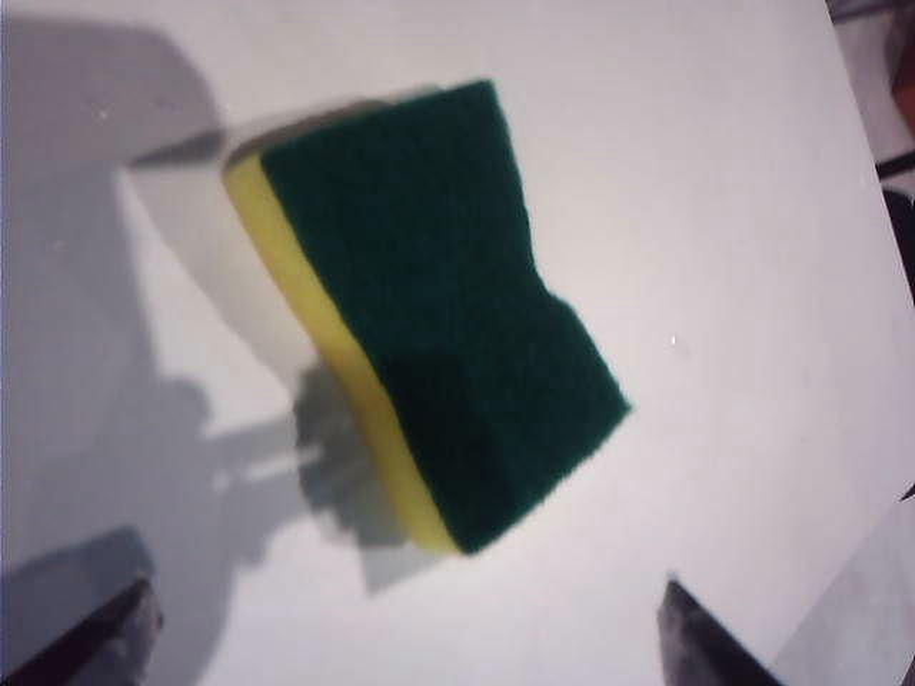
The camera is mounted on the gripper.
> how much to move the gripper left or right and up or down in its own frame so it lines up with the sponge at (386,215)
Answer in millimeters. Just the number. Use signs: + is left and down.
[+11, -31]
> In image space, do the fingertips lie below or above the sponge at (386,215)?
below
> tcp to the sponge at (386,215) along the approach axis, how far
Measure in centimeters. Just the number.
8.6
